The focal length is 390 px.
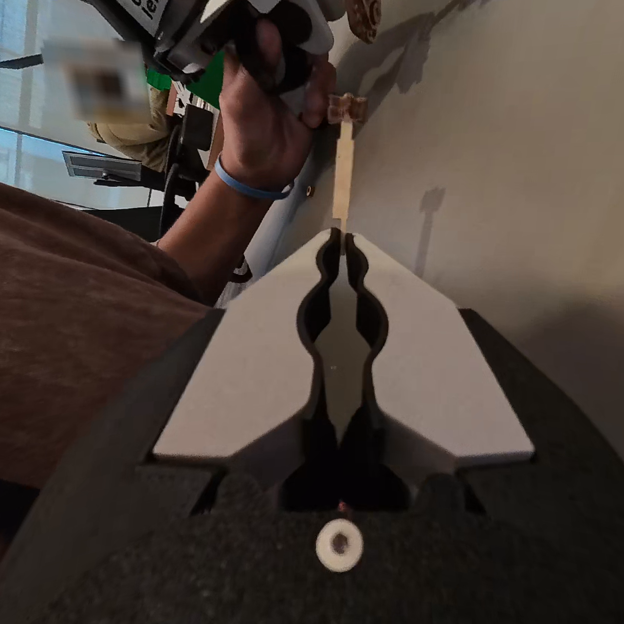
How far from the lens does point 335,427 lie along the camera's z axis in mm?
246

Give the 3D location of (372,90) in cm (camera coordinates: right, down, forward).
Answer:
(4.2, -15.1, 25.0)

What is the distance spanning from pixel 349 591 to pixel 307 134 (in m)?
0.314

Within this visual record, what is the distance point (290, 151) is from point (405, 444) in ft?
0.932

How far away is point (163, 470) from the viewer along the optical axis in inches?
2.65

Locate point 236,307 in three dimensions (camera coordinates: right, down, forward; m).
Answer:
(-0.018, -0.002, 0.099)

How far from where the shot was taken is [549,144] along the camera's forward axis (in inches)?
5.02

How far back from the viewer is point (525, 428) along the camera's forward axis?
0.220 ft

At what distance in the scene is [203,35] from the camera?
20.7 cm

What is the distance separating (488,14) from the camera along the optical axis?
15.9cm

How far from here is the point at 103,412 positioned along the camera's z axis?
0.077 m

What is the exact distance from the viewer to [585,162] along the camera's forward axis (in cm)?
11.5

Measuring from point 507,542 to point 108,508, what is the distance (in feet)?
0.182

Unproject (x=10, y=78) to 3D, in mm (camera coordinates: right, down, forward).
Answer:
(-3161, -2498, 4245)

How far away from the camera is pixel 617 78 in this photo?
0.352ft
